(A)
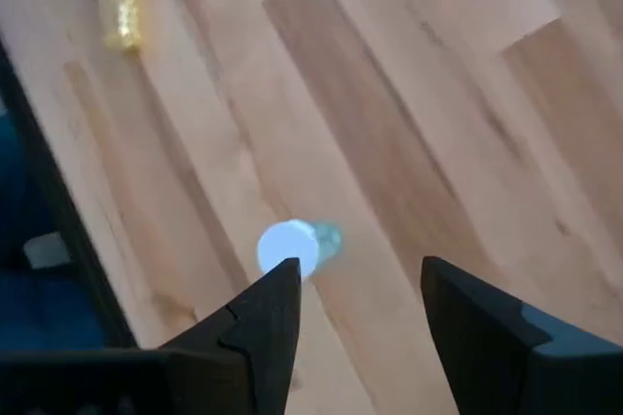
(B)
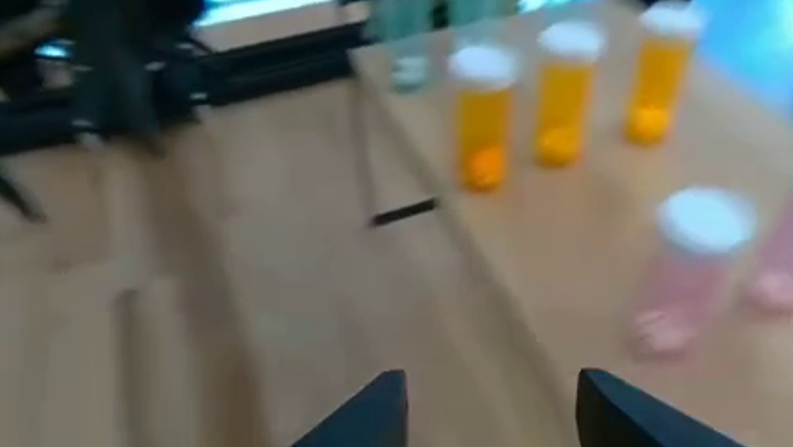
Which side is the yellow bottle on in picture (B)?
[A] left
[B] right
B
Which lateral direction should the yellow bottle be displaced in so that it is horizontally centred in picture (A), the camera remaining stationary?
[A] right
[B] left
A
